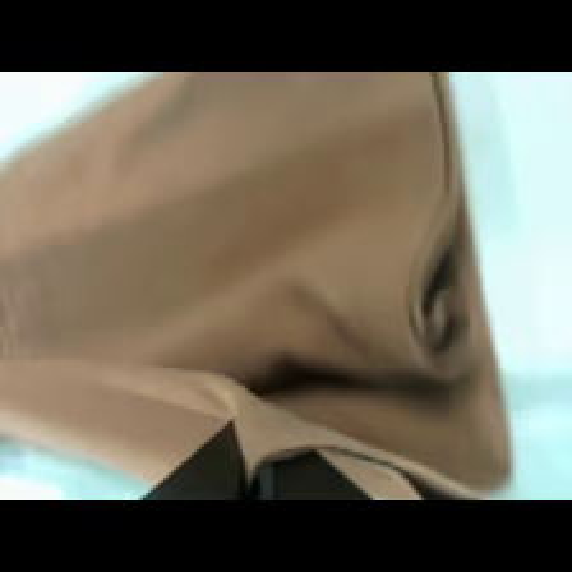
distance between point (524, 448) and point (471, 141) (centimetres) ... 11.2
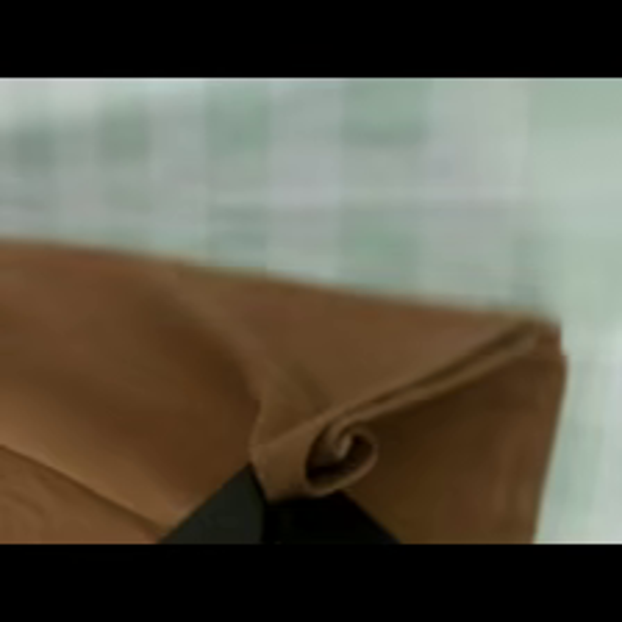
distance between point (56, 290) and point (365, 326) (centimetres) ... 18.5
